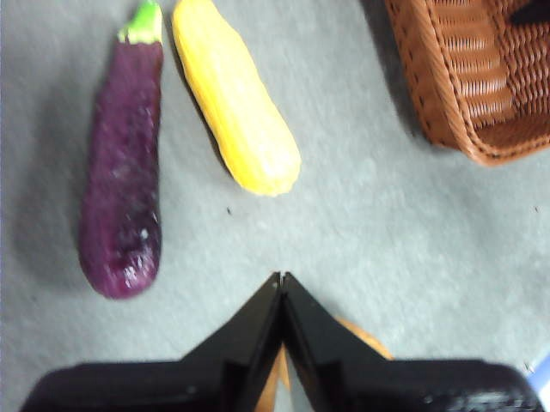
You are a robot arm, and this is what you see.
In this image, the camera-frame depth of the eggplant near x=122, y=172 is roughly 20 cm.
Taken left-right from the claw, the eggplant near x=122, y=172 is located 8 cm to the left.
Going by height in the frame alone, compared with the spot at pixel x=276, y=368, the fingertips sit higher.
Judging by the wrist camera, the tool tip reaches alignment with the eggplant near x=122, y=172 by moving up.
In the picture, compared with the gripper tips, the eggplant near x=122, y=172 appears higher.
